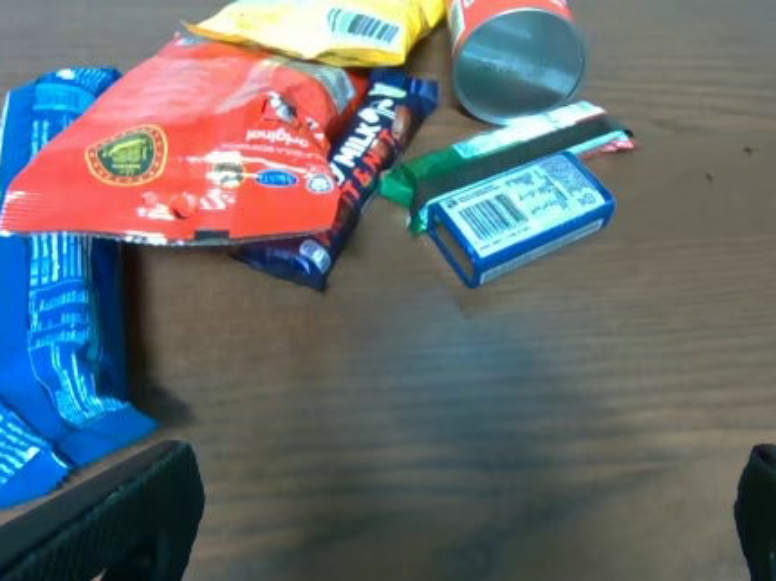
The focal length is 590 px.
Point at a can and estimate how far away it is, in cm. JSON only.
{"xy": [518, 42], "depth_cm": 28.3}
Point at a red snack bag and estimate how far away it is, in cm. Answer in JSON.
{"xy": [190, 161], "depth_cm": 21.5}
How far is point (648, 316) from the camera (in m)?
0.25
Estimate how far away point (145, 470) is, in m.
0.08
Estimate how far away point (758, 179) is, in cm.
31.6
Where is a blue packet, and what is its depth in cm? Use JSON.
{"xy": [53, 417], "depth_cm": 17.7}
